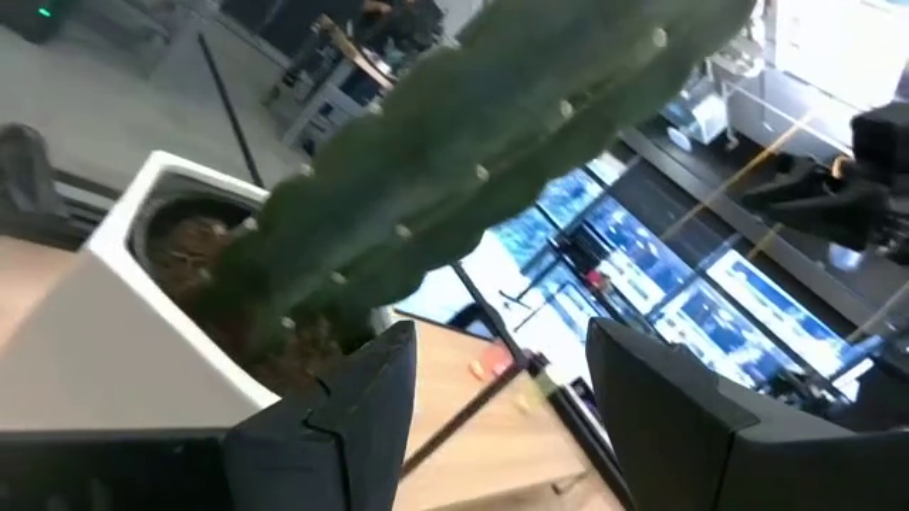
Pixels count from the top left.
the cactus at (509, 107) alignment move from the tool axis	0.4 centimeters to the right / 5.1 centimeters up.
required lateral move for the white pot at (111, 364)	Left.
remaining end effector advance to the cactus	4.7 centimeters.
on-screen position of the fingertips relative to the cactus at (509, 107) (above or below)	Below.
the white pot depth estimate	12.9 centimeters.
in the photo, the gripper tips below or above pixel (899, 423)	Above.
